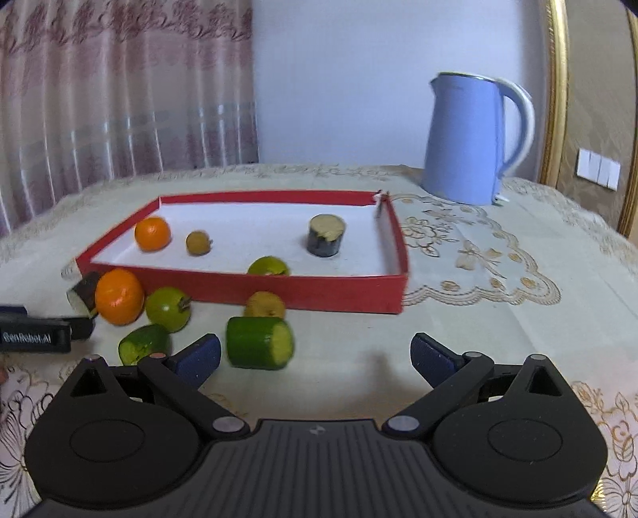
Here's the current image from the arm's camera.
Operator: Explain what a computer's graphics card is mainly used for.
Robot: A graphics card is mainly used to render images and video for display on a screen.
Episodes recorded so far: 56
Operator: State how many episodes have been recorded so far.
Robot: 56 episodes
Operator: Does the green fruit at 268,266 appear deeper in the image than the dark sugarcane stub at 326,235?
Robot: no
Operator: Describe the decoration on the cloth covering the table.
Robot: The cloth has embroidered floral designs with scalloped, lace-like outlines.
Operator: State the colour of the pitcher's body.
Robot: The pitcher's body is light blue.
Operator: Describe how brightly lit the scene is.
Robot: The scene is well lit, with soft and fairly even light.
